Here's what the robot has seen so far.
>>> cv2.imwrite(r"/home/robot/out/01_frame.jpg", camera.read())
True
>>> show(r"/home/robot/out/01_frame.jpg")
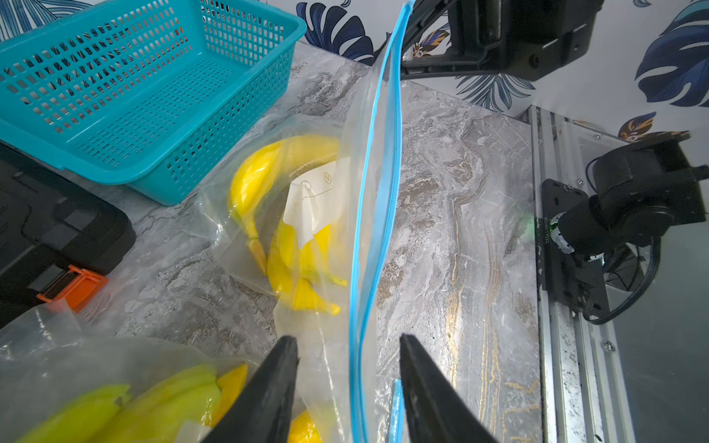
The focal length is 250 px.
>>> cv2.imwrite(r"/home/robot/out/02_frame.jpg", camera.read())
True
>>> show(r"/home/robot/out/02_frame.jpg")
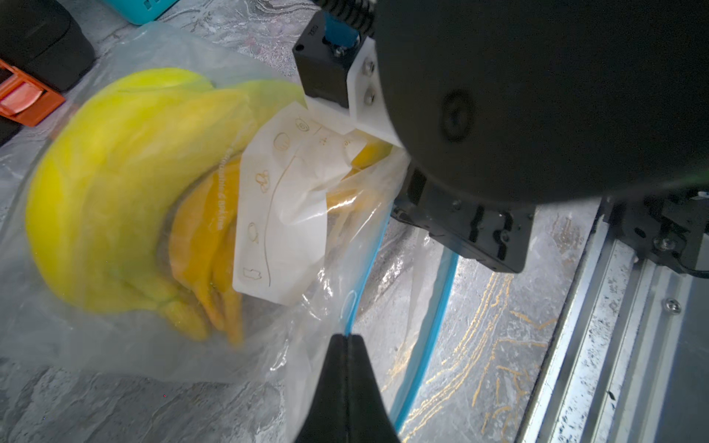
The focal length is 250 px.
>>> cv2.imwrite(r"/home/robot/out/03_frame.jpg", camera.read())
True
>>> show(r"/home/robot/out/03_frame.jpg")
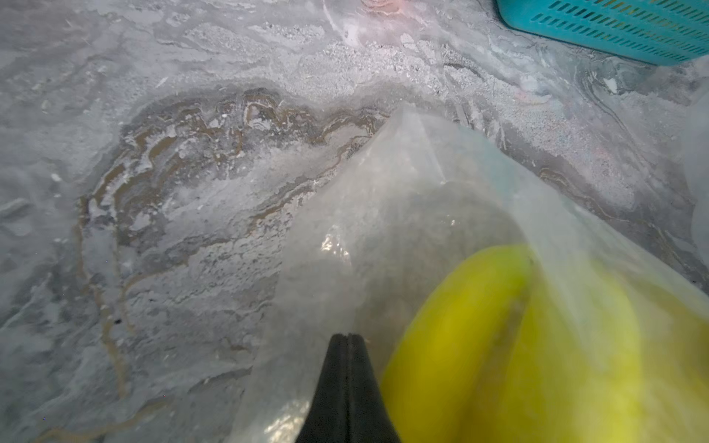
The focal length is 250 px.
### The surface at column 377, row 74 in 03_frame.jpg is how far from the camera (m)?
0.170 meters

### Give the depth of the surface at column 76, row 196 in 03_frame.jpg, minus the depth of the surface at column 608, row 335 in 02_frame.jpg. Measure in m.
-0.104 meters

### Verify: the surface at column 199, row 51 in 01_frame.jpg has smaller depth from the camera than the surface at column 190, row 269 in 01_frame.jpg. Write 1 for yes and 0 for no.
0

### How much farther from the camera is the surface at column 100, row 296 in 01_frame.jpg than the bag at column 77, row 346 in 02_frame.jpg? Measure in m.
0.074 meters

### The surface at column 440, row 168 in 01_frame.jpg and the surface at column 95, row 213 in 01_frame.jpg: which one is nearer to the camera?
the surface at column 95, row 213 in 01_frame.jpg

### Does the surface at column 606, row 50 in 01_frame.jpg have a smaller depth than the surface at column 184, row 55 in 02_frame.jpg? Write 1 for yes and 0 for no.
0

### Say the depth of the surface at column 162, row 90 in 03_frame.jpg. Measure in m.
0.126 meters

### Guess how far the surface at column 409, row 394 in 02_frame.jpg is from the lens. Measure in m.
0.191 meters

